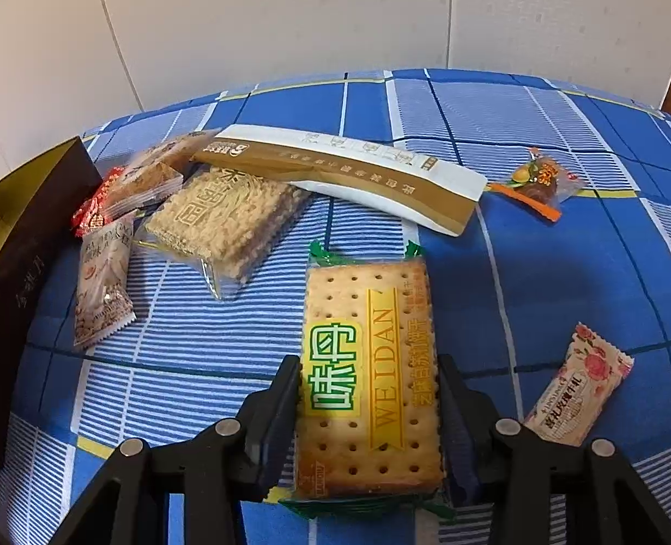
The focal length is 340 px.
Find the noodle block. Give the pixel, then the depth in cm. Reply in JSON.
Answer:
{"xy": [227, 220], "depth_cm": 15.9}

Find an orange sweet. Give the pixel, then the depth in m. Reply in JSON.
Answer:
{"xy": [537, 182], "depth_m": 0.151}

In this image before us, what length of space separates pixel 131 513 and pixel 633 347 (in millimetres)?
191

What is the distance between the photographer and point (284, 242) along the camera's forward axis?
0.559ft

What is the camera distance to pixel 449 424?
85 mm

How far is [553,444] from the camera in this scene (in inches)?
2.43

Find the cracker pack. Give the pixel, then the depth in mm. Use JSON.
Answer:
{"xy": [368, 373], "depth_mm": 105}

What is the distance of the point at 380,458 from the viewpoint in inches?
3.45

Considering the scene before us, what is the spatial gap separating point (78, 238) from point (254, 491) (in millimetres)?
250

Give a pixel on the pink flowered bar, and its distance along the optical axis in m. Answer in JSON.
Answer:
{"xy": [581, 384], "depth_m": 0.094}

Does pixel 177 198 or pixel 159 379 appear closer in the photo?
pixel 159 379

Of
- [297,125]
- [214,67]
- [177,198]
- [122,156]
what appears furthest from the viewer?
[214,67]

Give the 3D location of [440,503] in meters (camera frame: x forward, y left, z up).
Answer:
(0.088, -0.033, -0.077)

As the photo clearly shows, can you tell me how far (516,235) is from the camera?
15.3 cm

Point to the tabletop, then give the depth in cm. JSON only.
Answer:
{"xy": [646, 264], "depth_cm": 12.9}

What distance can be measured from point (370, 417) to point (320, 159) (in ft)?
0.371

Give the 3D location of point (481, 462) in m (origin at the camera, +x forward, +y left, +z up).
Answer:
(0.063, -0.033, -0.044)

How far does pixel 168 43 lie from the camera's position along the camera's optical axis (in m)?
0.291

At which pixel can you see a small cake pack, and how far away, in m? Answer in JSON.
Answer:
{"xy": [156, 171], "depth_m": 0.184}

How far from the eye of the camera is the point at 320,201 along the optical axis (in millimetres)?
185

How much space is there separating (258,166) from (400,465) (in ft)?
0.501

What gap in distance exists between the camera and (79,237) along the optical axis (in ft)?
0.688

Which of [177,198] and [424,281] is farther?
[177,198]
